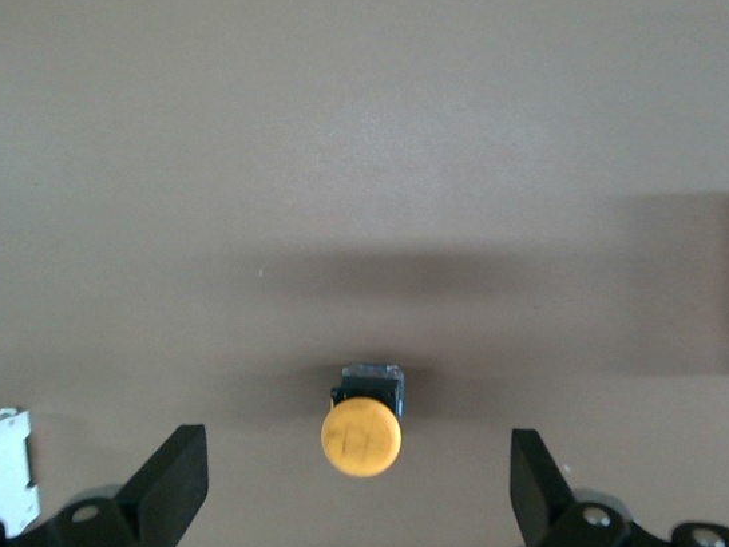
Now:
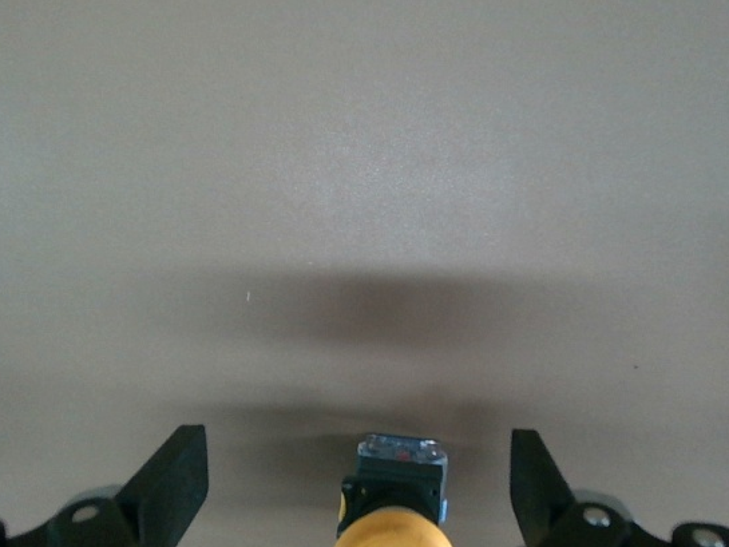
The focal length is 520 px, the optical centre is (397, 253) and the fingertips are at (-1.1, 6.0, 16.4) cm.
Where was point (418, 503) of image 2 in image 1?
[379, 397]
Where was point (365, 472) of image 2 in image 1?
[347, 384]
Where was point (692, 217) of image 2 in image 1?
[572, 200]
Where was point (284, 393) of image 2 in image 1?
[289, 339]
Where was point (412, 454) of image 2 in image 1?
[380, 374]
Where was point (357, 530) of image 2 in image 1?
[338, 409]
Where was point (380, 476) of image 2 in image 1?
[357, 386]
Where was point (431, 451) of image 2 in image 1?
[393, 372]
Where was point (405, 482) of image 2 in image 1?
[373, 389]
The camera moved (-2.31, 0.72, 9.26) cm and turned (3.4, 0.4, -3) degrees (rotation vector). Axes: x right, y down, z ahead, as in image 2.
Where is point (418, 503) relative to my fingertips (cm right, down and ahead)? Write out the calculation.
In image 1: (379, 397)
Lens distortion: small
Without the rotation = (379, 397) rotated by (-3.4, -0.4, 3) degrees = (367, 430)
Disparity in y = 430 − 503 = -73 px
Pixels from centre = 430 − 253 = 177 px
Depth = (focal length × move down − pixels from centre × move ahead) / disparity = (520 × 0.72 − 177 × 9.26) / (-73) = (374.4 − 1639.02) / (-73) = -1264.62 / (-73) = 17.3 cm
Right of the camera = (x − centre x) × depth / focal length = (418 − 397) × 17.3 / 520 = 0.7 cm
Down from the camera = (y − centre y) × depth / focal length = (503 − 253) × 17.3 / 520 = 8.3 cm
From the fingertips = (right, down, depth) − fingertips = (0.7, 8.3, 17.3) − (-1.1, 6.0, 16.4) = (1.8, 2.3, 0.9) cm
Between the fingers? no
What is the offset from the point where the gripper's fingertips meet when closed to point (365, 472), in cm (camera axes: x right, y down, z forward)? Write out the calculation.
In image 1: (347, 384)
Lens distortion: small
Without the rotation = (347, 384) rotated by (-3.4, -0.4, 3) degrees = (335, 414)
Disparity in y = 414 − 472 = -58 px
Pixels from centre = 414 − 253 = 161 px
Depth = (focal length × move down − pixels from centre × move ahead) / disparity = (520 × 0.72 − 161 × 9.26) / (-58) = (374.4 − 1490.86) / (-58) = -1116.46 / (-58) = 19.2 cm
Right of the camera = (x − centre x) × depth / focal length = (365 − 397) × 19.2 / 520 = -1.2 cm
Down from the camera = (y − centre y) × depth / focal length = (472 − 253) × 19.2 / 520 = 8.1 cm
From the fingertips = (right, down, depth) − fingertips = (-1.2, 8.1, 19.2) − (-1.1, 6.0, 16.4) = (-0.1, 2.1, 2.8) cm
Between the fingers? no
